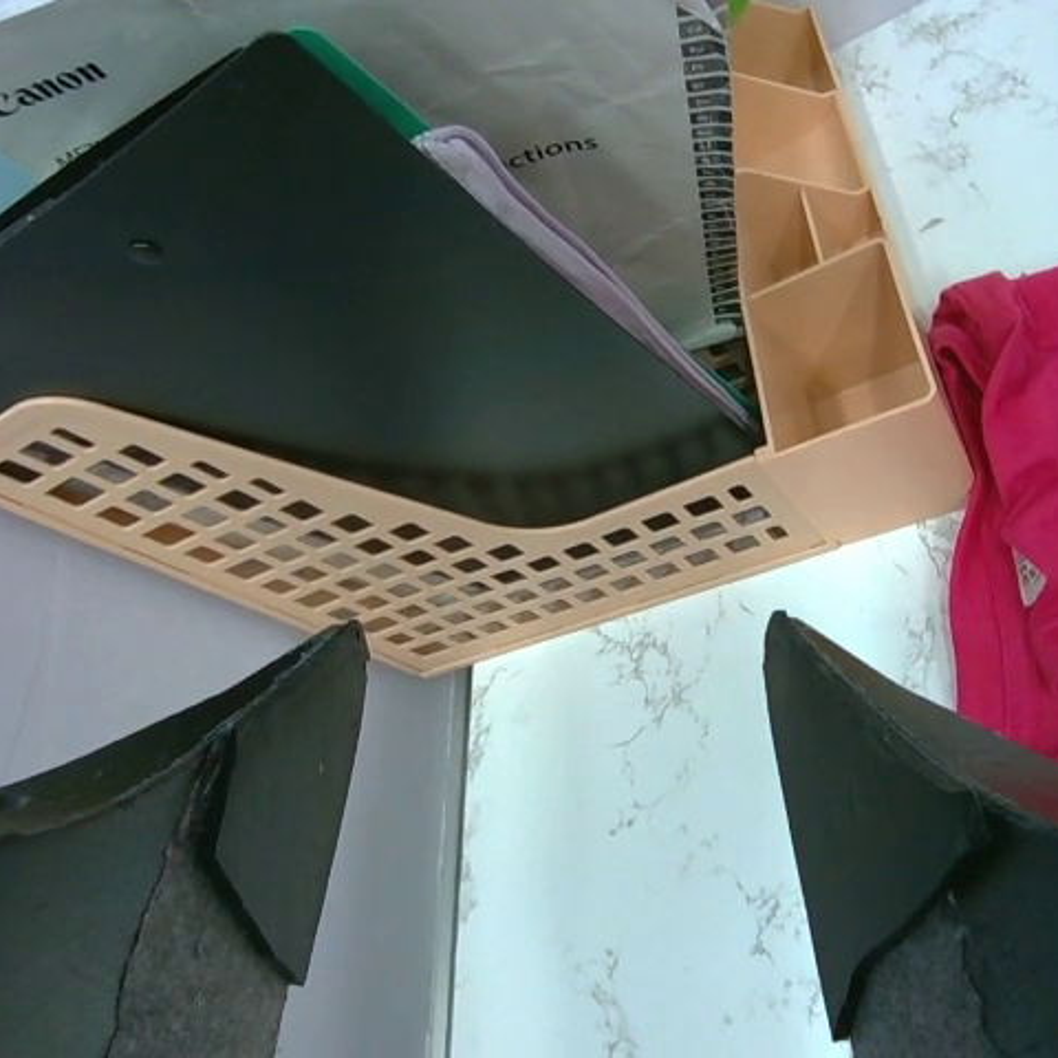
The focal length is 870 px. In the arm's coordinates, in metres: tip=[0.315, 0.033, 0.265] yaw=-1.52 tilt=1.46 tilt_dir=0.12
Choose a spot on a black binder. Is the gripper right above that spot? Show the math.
Black binder: pixel (296, 287)
Going straight down, the gripper lands at: (937, 870)
Error right in the picture ≈ -0.075 m
Error up in the picture ≈ 0.117 m
Picture right, in the arm's axes = (cos(yaw), sin(yaw)) = (cos(-1.52), sin(-1.52)) = (0.051, -0.999)
Picture up, in the arm's axes = (-sin(yaw), cos(yaw)) = (0.999, 0.051)
Move = error right × picture right + error up × picture up = -0.075 × (0.051, -0.999) + 0.117 × (0.999, 0.051) = (0.113, 0.081) m
Goal = tip + move = (0.315, 0.033) + (0.113, 0.081) = (0.428, 0.114) m
Length of the move = √(0.113² + 0.081²) = 0.139 m
Lined up (within 0.02 m)? 0.139 ≥ 0.02, so no
